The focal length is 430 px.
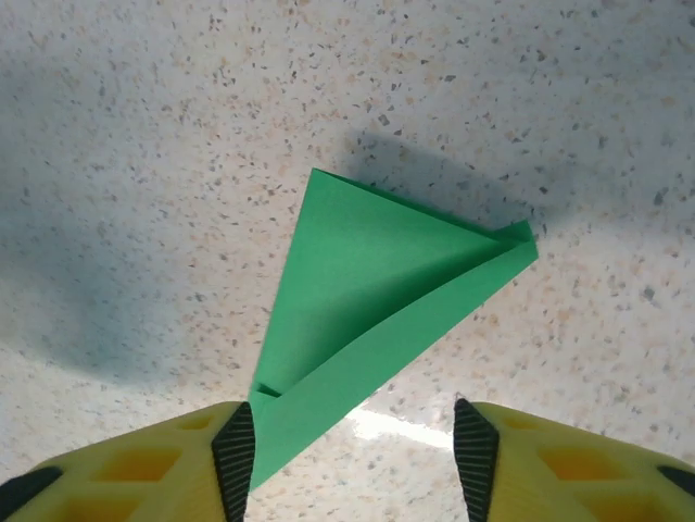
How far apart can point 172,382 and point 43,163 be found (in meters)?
0.146

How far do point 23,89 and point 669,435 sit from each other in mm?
348

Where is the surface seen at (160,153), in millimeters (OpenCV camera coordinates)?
(-93, -55, 209)

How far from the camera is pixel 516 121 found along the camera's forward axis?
149 millimetres

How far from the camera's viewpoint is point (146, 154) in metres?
0.213

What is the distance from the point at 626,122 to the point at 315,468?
0.189 m

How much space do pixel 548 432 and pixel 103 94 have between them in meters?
0.246

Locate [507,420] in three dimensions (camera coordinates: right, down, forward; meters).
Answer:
(0.029, 0.029, 0.079)

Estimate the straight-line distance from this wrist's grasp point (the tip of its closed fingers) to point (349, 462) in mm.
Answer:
115

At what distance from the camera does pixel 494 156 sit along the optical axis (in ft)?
0.502

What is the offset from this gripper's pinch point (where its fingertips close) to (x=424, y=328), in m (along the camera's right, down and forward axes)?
(0.026, -0.012, 0.061)

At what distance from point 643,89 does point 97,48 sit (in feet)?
0.798

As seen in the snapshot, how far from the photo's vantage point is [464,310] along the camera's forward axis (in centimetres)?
15.1

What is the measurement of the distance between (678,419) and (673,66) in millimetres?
115

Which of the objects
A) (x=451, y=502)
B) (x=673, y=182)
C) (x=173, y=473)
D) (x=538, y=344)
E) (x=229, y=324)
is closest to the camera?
(x=173, y=473)

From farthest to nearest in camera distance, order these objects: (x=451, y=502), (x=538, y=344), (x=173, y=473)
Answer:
(x=451, y=502), (x=538, y=344), (x=173, y=473)

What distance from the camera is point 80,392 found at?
10.16 inches

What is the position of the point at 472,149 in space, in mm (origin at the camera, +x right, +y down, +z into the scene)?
(45, -42, 155)

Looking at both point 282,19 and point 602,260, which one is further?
point 282,19

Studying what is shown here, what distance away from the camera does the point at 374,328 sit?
0.156m

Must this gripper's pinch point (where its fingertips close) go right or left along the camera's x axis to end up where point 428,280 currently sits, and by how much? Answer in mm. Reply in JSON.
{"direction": "right", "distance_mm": 26}

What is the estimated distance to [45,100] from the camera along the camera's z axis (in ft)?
0.769

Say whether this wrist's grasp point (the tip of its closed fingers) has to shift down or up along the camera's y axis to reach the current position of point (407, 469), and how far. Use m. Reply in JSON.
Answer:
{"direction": "down", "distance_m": 0.054}

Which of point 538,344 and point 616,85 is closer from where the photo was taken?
point 616,85

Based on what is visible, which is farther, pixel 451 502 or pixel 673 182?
pixel 451 502

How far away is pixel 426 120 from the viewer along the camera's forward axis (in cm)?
16.0

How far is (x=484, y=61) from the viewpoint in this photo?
0.491ft
